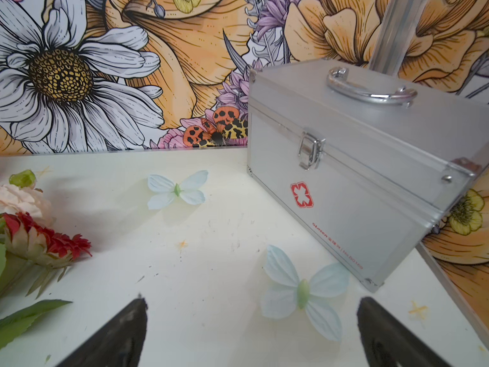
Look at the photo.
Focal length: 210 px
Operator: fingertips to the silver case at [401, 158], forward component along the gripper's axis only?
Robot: The silver case: 9.7 centimetres.
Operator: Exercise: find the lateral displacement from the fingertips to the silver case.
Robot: My estimate is 11.5 centimetres right.
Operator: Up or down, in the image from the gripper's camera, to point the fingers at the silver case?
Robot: Shift up, then it points at the silver case.
